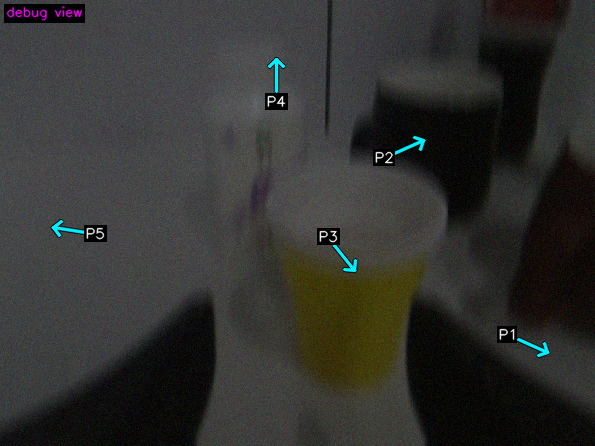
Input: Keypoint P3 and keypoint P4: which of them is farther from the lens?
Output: keypoint P4
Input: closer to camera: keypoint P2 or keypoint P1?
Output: keypoint P1
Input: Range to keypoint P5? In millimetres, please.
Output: 314
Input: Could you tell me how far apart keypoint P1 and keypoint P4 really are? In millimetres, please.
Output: 196
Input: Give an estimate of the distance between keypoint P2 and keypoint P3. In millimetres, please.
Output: 158
